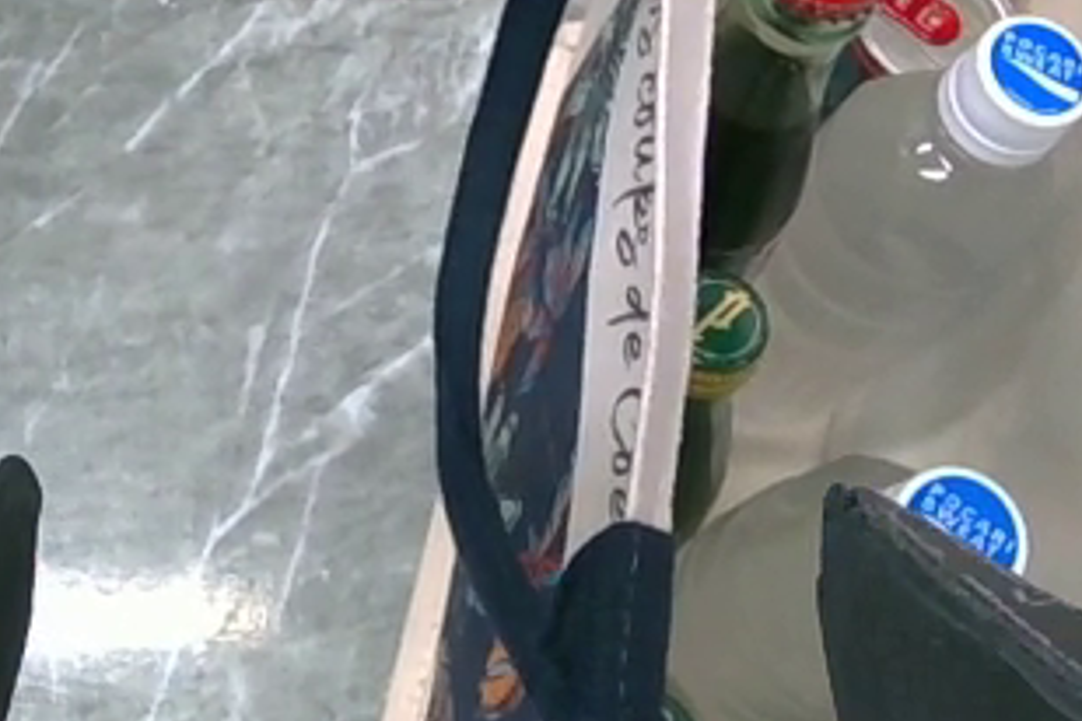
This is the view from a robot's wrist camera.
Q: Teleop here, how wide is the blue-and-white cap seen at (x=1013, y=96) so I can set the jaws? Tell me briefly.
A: The width of the blue-and-white cap seen at (x=1013, y=96) is 3.5 cm.
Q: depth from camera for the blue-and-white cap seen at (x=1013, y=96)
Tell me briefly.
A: The blue-and-white cap seen at (x=1013, y=96) appears at a camera distance of 31.7 cm.
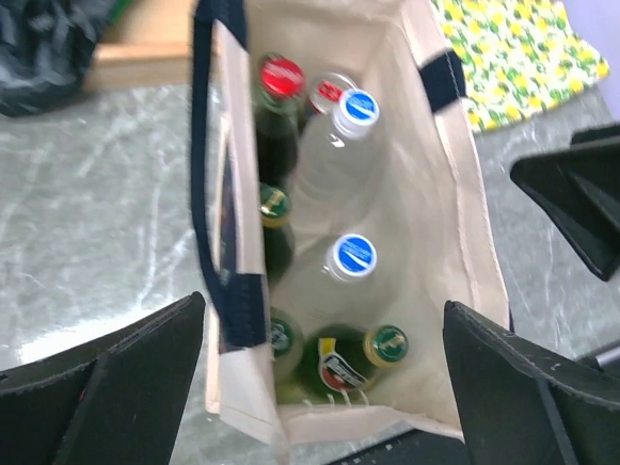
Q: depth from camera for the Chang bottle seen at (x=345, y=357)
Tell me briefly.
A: The Chang bottle seen at (x=345, y=357) appears at a camera distance of 32.1 cm.
